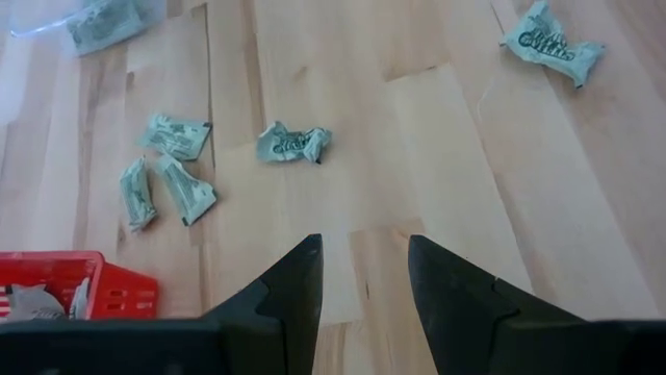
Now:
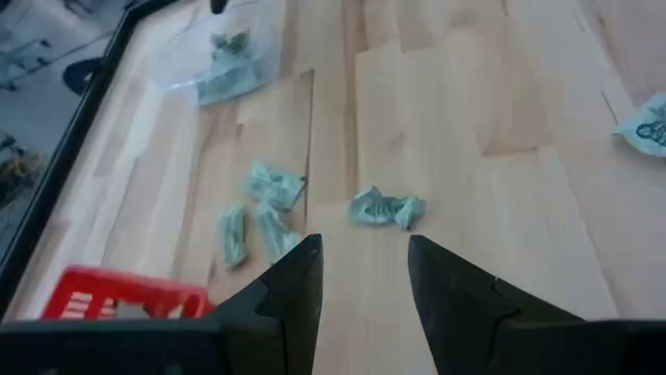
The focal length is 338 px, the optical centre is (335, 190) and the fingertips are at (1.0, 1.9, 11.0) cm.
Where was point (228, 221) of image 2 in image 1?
[129, 180]
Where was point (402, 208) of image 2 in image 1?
[309, 141]
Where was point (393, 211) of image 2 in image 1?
[301, 146]
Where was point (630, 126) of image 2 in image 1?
[513, 35]
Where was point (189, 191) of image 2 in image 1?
[81, 154]
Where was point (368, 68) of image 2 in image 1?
out of view
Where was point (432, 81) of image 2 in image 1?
[332, 7]
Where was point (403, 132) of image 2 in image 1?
[306, 65]
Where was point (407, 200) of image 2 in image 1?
[313, 133]
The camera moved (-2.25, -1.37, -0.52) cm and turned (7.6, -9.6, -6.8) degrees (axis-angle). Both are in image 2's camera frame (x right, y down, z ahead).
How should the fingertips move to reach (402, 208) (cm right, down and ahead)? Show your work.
In image 1: (309, 141)
Lens distortion: small
Without the rotation = (309, 141) rotated by (-7.6, 9.6, 6.8) degrees = (369, 187)
Shift in x = 369 − 402 = -33 px
Pixels from centre = 369 − 335 = 34 px
Depth = (focal length × move right − pixels from centre × move ahead) / shift = (338 × (-2.25) − 34 × (-0.52)) / (-33) = (-760.5 − (-17.68)) / (-33) = -742.82 / (-33) = 22.5 cm
Right of the camera = (x − centre x) × depth / focal length = (402 − 335) × 22.5 / 338 = 4.5 cm
Down from the camera = (y − centre y) × depth / focal length = (208 − 190) × 22.5 / 338 = 1.2 cm
Offset = (right, down, depth) − fingertips = (4.5, 1.2, 22.5) − (1.0, 1.9, 11.0) = (3.5, -0.7, 11.5) cm
Between the fingers? no
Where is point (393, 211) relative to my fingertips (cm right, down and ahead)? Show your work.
In image 1: (301, 146)
Lens distortion: small
Without the rotation = (301, 146) rotated by (-7.6, 9.6, 6.8) degrees = (361, 191)
Shift in x = 361 − 393 = -32 px
Pixels from centre = 361 − 335 = 26 px
Depth = (focal length × move right − pixels from centre × move ahead) / shift = (338 × (-2.25) − 26 × (-0.52)) / (-32) = (-760.5 − (-13.52)) / (-32) = -746.98 / (-32) = 23.3 cm
Right of the camera = (x − centre x) × depth / focal length = (393 − 335) × 23.3 / 338 = 4.0 cm
Down from the camera = (y − centre y) × depth / focal length = (211 − 190) × 23.3 / 338 = 1.4 cm
Offset = (right, down, depth) − fingertips = (4.0, 1.4, 23.3) − (1.0, 1.9, 11.0) = (3.0, -0.5, 12.3) cm
Between the fingers? no
